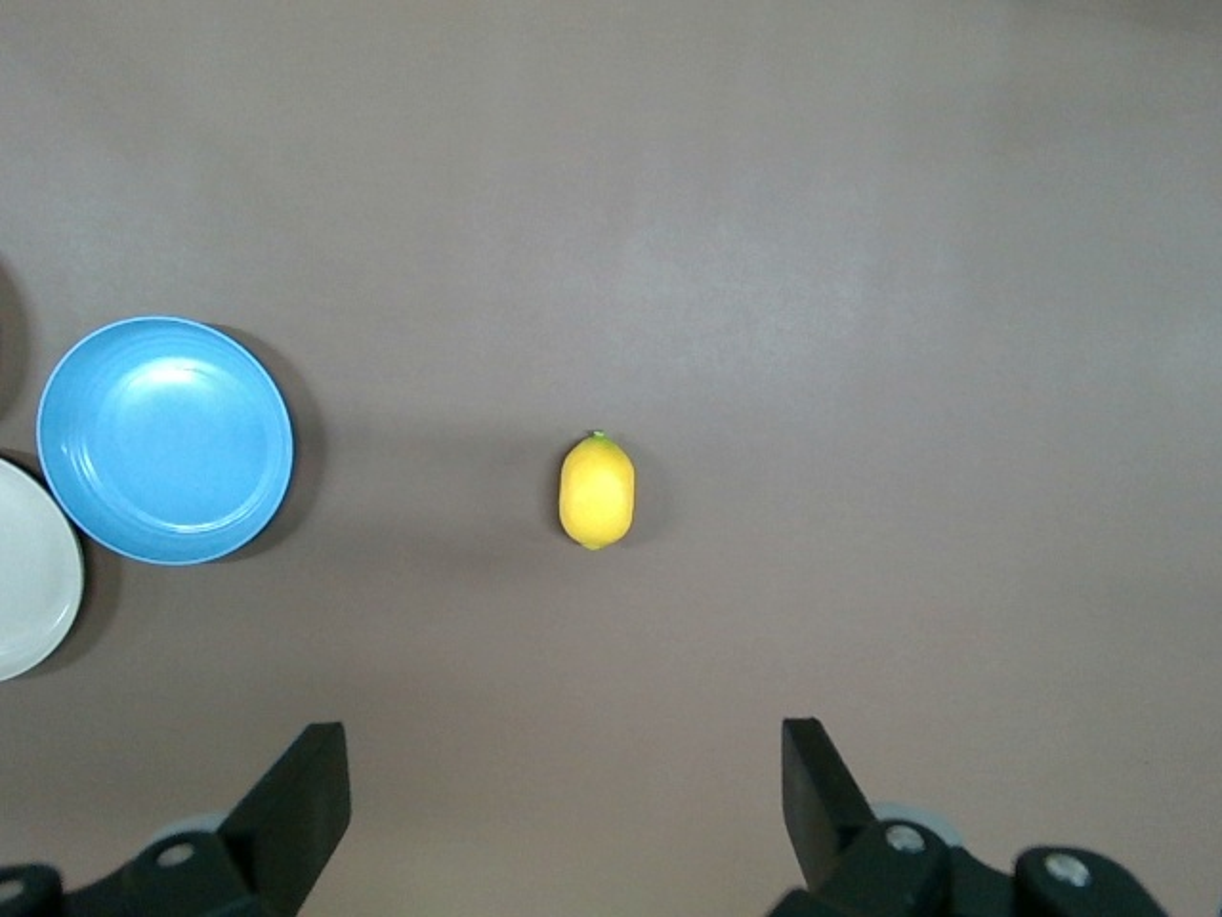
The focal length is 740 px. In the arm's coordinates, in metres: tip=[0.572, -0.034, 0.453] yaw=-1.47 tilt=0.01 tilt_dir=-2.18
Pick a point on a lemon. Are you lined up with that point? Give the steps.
Lemon: at (598, 491)
Going straight down, the gripper lands at: (591, 474)
Error right in the image: about 0.006 m
Error up in the image: about -0.013 m
Image right, in the arm's axes = (cos(yaw), sin(yaw)) = (cos(-1.47), sin(-1.47)) = (0.101, -0.995)
Image up, in the arm's axes = (-sin(yaw), cos(yaw)) = (0.995, 0.101)
Move = error right * image right + error up * image up = 0.006 * (0.101, -0.995) + (-0.013) * (0.995, 0.101) = (-0.012, -0.007) m
Target = tip + move = (0.572, -0.034) + (-0.012, -0.007) = (0.560, -0.041) m
Length of the move = sqrt((-0.012)^2 + (-0.007)^2) = 0.014 m
Lined up (within 0.02 m)? 0.014 < 0.02, so yes
